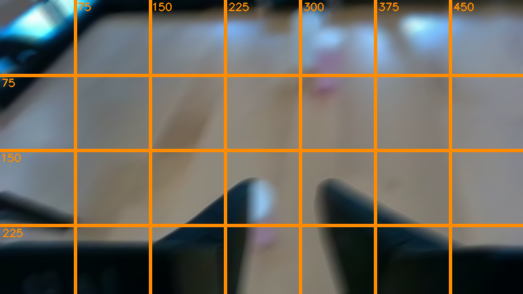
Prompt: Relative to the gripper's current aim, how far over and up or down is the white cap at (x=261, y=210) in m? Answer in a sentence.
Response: In the plane at right angles to the fingers, the tool must move to align with the white cap at (x=261, y=210) by 0.012 m to the left and 0.033 m down.

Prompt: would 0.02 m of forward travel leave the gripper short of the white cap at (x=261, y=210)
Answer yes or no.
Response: Yes

